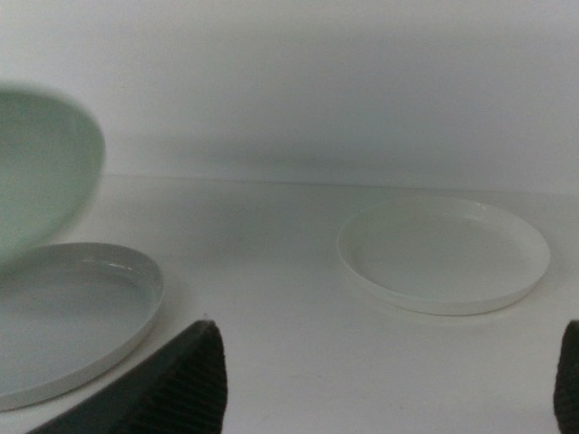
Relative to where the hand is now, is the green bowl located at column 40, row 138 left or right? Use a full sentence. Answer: Measured against the claw, the green bowl located at column 40, row 138 lies left.
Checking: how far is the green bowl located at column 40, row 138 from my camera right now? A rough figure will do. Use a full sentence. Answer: The scene depth at the green bowl located at column 40, row 138 is 41 centimetres.
